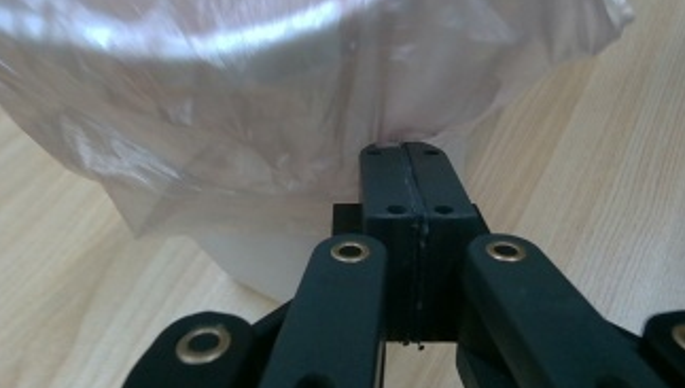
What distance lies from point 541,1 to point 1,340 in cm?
27.6

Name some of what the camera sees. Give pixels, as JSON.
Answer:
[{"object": "liner", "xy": [264, 79]}]

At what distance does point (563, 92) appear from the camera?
10.25 inches

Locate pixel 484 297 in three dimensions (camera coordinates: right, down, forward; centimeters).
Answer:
(2.2, 1.6, 7.0)

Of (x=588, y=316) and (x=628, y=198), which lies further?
(x=628, y=198)

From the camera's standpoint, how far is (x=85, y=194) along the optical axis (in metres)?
0.283

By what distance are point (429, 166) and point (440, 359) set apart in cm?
11.3

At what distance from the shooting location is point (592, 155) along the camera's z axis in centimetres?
23.1

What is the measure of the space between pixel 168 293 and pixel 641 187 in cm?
23.6

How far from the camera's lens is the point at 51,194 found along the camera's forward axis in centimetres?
28.9

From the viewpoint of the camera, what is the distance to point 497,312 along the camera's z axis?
65 mm

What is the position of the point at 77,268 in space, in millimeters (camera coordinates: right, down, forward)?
(-140, 39, 251)

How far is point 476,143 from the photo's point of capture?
250mm

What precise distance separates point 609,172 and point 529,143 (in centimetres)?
4.2

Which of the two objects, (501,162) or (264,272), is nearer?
(264,272)

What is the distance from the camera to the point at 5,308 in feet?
0.803

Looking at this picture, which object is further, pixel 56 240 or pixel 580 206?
pixel 56 240

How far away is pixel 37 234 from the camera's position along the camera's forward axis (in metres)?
0.271
